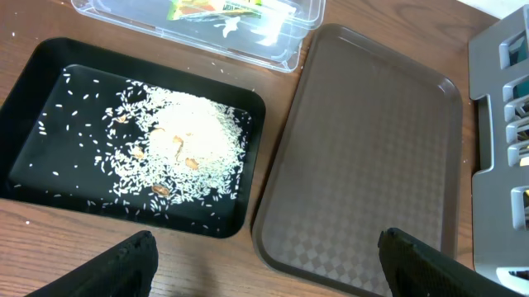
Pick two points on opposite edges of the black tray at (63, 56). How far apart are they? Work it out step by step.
Real size ~ 19.2 cm
Edge pixels: (112, 217), (142, 60)
Size in pixels = sqrt((142 - 112)**2 + (217 - 60)**2) = 160 px
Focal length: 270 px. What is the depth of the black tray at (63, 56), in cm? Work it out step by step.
Distance from the camera = focal length * real size / size in pixels = 270 * 19.2 / 160 = 32.4 cm
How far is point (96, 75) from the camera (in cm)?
34.2
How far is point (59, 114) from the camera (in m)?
0.318
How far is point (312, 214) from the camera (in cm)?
36.3
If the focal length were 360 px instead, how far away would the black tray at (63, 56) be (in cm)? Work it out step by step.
Distance from the camera = focal length * real size / size in pixels = 360 * 19.2 / 160 = 43.2 cm
